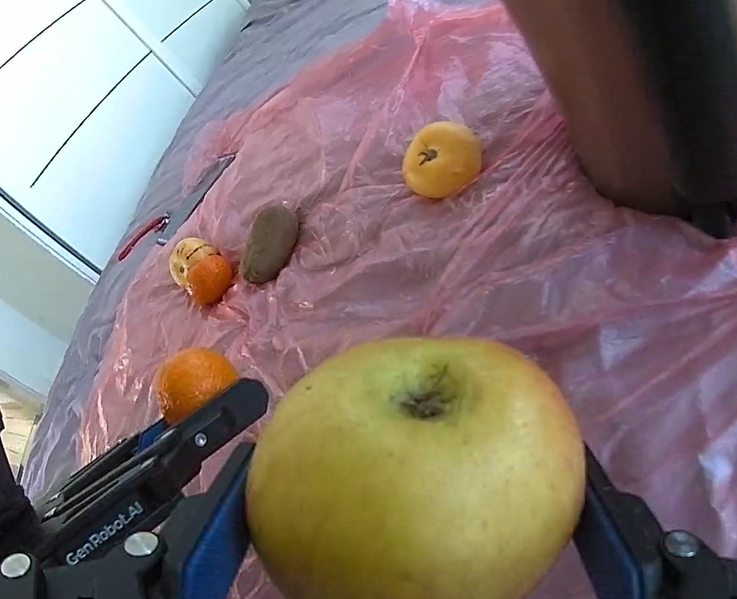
depth offset the spot at (x=378, y=243) relative to the spot at (x=514, y=430) (mm) ... 224
line length the spot at (x=5, y=254) to the yellow-green apple @ (x=417, y=514) (mm) ... 1332
range to the yellow-green apple @ (x=417, y=514) (mm) ... 72
depth to the spot at (x=380, y=152) (mm) ... 354
